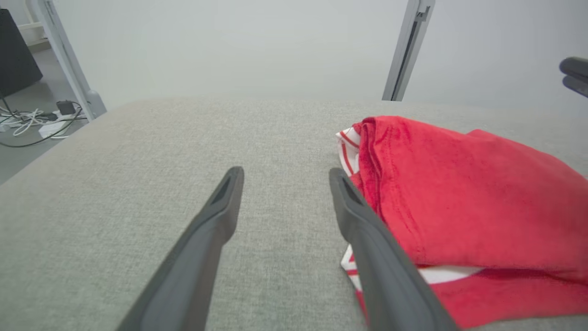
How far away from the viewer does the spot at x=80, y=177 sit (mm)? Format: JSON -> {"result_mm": 232}
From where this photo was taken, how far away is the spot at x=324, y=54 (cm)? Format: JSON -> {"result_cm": 65.3}
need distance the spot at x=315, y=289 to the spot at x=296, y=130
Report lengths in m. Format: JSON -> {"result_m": 0.201}
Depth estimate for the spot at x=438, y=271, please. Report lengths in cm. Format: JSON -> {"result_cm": 14.4}
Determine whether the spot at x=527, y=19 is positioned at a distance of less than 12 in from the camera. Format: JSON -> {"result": false}
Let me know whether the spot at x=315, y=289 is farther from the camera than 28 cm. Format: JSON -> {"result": false}
